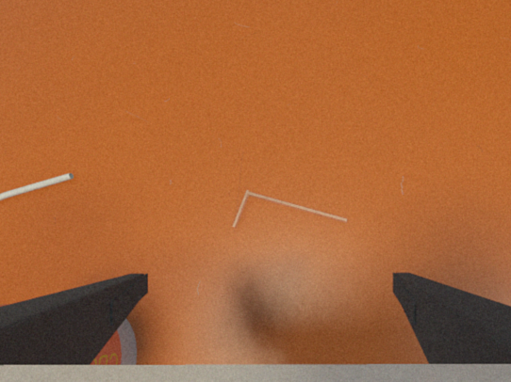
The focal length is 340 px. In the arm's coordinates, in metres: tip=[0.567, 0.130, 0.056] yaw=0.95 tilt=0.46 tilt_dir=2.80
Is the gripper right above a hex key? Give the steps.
Hex key: pixel (284, 203)
Spot straight below the gripper: (298, 290)
Error right in the picture ~ -0.009 m
Error up in the picture ~ 0.054 m
Picture right, in the arm's axes = (cos(yaw), sin(yaw)) = (cos(0.95), sin(0.95)) = (0.582, 0.813)
Picture up, in the arm's axes = (-sin(yaw), cos(yaw)) = (-0.813, 0.582)
Move = error right * picture right + error up * picture up = -0.009 * (0.582, 0.813) + 0.054 * (-0.813, 0.582) = (-0.049, 0.024) m
Target = tip + move = (0.567, 0.130) + (-0.049, 0.024) = (0.518, 0.154) m
Distance to move = sqrt((-0.049)**2 + 0.024**2) = 0.055 m
Lined up (within 0.02 m)? 0.055 >= 0.02, so no
